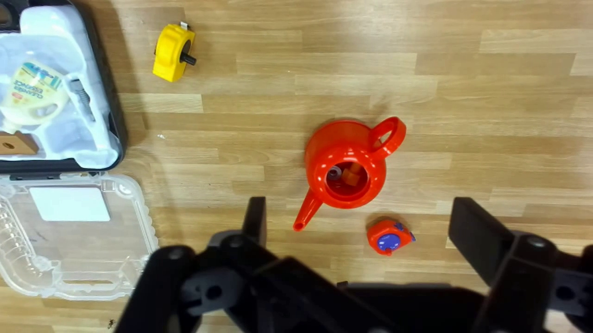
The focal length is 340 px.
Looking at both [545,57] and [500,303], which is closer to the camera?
[500,303]

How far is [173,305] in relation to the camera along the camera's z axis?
0.087m

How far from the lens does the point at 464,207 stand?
147mm

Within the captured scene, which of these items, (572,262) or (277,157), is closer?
(572,262)

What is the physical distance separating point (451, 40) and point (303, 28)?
0.599 feet

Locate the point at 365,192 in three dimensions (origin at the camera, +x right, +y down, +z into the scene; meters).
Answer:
(0.087, 0.031, 0.433)

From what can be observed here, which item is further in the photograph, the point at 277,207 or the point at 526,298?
the point at 277,207

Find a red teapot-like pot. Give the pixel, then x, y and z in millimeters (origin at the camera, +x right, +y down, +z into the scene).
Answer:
[345,138], at (60, -37, 422)

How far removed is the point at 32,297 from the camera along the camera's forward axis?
27.10 inches

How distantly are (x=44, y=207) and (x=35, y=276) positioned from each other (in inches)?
6.93

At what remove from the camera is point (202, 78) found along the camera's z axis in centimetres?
46.0

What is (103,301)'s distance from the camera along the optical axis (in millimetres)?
678

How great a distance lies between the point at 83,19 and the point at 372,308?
0.474 metres

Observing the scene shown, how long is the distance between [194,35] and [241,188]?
230 millimetres

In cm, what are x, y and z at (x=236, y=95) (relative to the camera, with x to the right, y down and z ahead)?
(-8.4, -10.0, 46.9)

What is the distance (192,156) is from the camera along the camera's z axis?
1.693 ft

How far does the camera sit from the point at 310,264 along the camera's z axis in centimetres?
60.3

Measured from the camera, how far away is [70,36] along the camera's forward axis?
39.3cm
